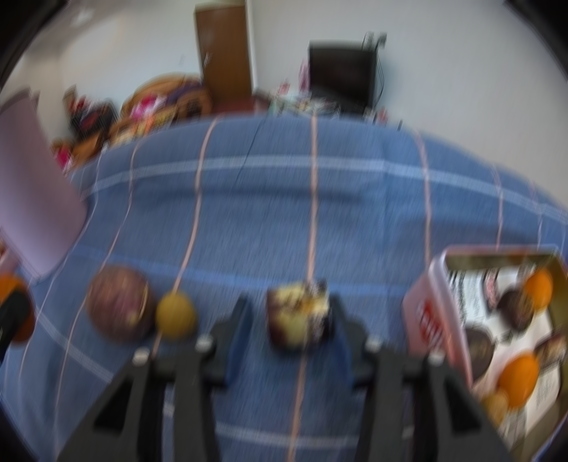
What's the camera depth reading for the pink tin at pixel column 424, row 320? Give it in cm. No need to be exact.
roughly 9 cm

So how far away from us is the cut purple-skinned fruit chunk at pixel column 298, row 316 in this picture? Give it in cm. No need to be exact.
roughly 9 cm

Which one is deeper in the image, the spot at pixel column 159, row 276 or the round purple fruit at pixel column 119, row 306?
the spot at pixel column 159, row 276

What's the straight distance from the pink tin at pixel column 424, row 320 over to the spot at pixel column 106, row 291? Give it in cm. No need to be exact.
roughly 17 cm

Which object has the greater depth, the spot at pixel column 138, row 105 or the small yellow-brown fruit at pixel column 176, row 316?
the spot at pixel column 138, row 105

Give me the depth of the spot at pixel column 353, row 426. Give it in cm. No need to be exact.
roughly 8 cm

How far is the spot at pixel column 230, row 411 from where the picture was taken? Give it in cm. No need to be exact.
roughly 9 cm

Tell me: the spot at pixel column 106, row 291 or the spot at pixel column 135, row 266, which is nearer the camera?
the spot at pixel column 106, row 291

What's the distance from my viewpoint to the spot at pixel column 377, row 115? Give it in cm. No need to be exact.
roughly 107 cm

